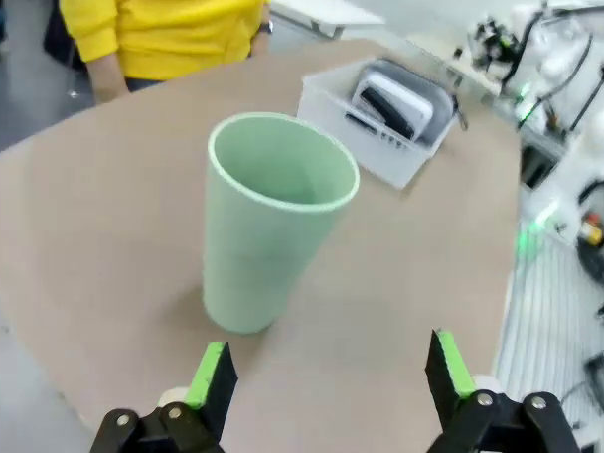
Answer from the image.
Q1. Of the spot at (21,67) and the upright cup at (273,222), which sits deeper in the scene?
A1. The spot at (21,67).

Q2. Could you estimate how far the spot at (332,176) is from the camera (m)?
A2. 0.227 meters.

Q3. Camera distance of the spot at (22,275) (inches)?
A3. 10.0 inches.

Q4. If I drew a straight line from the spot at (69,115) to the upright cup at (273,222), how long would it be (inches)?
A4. 79.8 inches.

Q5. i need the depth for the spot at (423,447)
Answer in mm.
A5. 255 millimeters.

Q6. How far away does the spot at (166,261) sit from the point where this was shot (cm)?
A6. 31.4 centimeters.

